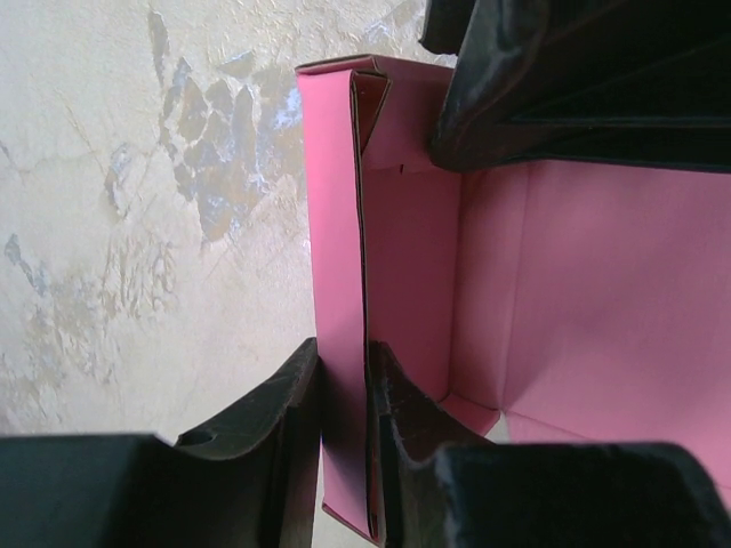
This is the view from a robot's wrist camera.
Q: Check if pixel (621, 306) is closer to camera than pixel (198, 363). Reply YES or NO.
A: YES.
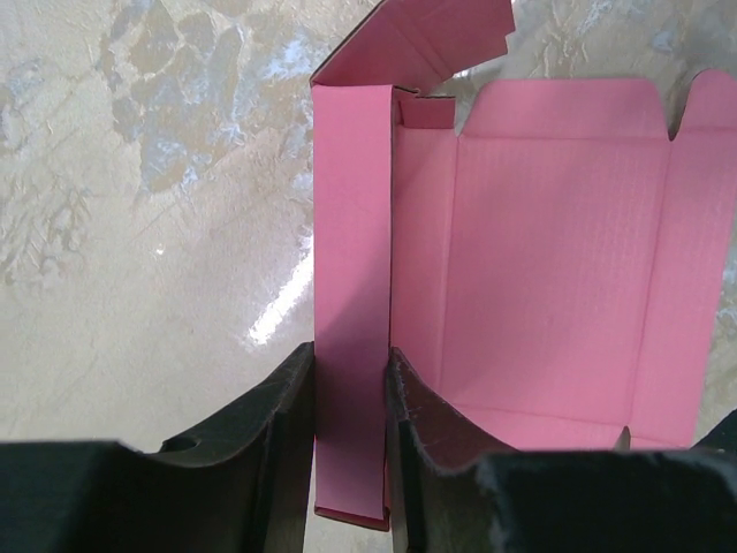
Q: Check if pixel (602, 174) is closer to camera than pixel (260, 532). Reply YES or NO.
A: NO.
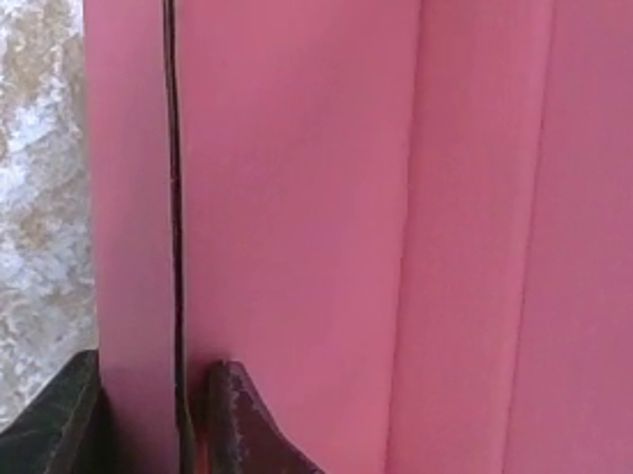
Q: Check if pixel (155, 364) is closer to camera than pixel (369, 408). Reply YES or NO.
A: YES.
